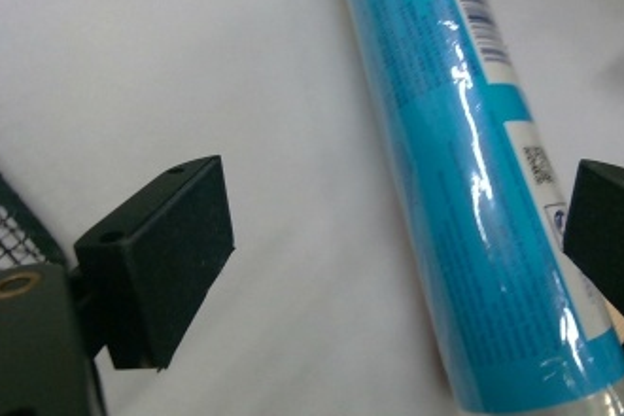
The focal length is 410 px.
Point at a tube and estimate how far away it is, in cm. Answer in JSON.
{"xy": [471, 197], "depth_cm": 13.9}
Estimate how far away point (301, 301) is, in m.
0.178
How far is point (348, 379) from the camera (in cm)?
17.1
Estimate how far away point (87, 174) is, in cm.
18.2
